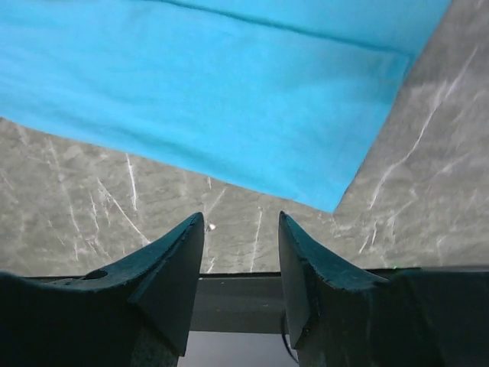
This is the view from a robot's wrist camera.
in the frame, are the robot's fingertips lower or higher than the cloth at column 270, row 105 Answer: lower
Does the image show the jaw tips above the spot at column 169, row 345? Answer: yes
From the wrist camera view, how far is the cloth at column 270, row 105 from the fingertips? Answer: roughly 9.9 cm
